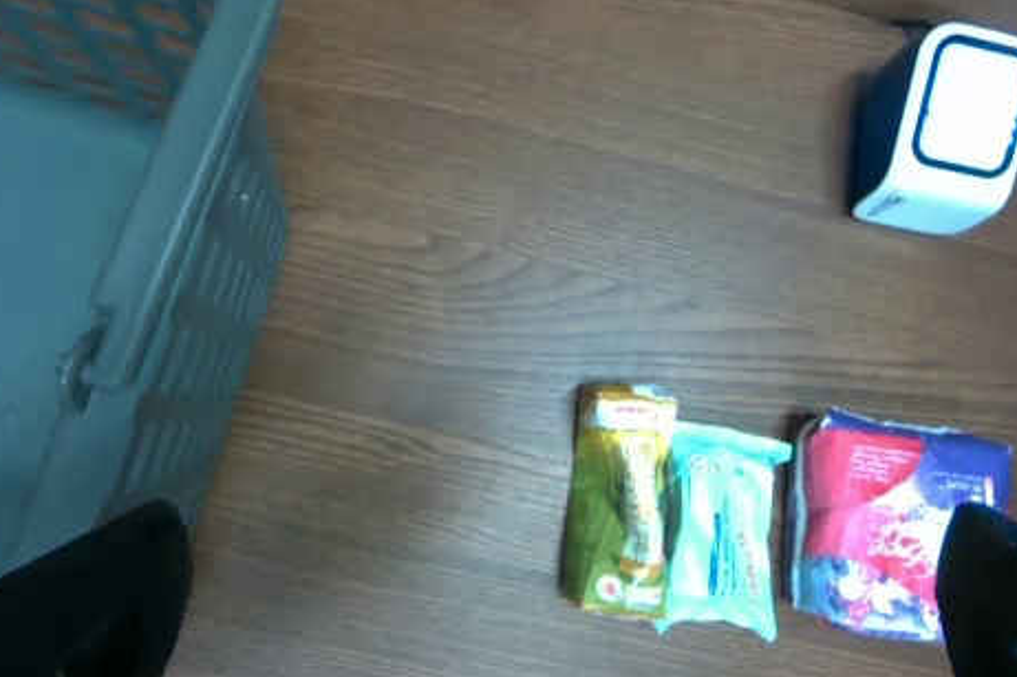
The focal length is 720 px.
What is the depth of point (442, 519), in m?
0.444
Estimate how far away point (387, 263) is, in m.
0.465
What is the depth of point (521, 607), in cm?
44.2
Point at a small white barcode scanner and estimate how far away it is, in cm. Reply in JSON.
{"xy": [949, 102], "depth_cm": 46.3}
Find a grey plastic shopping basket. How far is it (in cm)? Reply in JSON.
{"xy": [67, 208], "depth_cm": 42.4}
